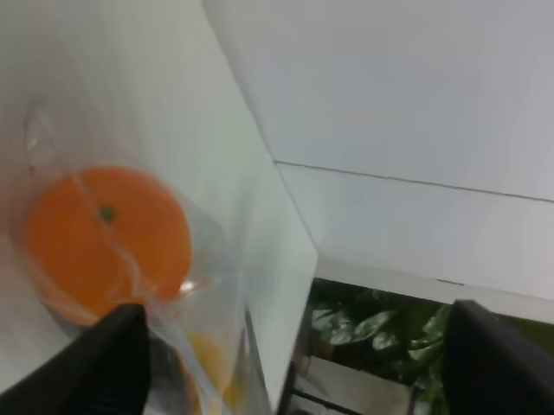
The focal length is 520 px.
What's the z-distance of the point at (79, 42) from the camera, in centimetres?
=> About 20.0 centimetres.
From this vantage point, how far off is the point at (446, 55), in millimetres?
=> Looks like 365 millimetres.
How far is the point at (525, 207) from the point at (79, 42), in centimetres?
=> Roughly 50.8 centimetres.
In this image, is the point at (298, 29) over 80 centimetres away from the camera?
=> no
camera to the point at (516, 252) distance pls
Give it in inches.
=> It's about 28.3 inches away.
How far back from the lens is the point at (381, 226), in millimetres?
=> Roughly 721 millimetres.
